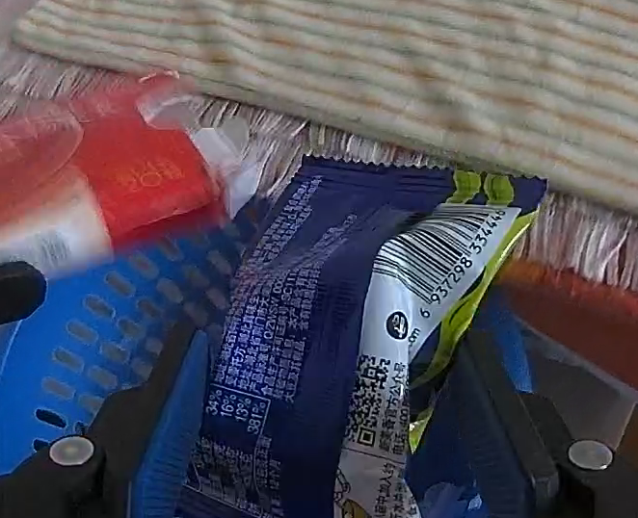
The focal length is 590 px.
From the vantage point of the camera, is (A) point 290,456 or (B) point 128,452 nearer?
(B) point 128,452

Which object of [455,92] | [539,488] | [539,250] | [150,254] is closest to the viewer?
[539,488]

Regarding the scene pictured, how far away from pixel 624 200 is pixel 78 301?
0.270 m

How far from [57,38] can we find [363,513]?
27.0 centimetres

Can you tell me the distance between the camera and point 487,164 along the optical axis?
0.180 meters

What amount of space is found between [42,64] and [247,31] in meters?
0.119

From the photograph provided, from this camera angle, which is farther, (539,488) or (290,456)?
(290,456)

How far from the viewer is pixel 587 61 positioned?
0.185m

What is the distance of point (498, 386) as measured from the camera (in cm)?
9.7

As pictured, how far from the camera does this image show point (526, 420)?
0.288 feet

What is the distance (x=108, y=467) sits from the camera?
0.259 ft

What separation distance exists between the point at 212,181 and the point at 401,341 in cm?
9.4

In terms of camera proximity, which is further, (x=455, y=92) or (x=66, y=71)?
(x=66, y=71)

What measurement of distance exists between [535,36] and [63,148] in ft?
0.546

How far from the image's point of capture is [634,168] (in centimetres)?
16.6

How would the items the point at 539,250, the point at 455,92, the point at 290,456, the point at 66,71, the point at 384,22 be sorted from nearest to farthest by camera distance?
the point at 290,456 < the point at 539,250 < the point at 455,92 < the point at 384,22 < the point at 66,71

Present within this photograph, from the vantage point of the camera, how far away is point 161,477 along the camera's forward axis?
0.284 ft

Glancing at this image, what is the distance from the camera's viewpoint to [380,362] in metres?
0.107

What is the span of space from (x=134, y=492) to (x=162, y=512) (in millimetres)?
11

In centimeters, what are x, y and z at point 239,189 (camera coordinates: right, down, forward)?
(-2.5, -2.2, 18.8)

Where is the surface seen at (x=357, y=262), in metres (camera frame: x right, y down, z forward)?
(0.007, 0.001, 0.113)

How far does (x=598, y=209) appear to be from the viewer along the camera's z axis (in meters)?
0.168

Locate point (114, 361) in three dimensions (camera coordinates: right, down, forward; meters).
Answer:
(-0.123, 0.064, 0.341)
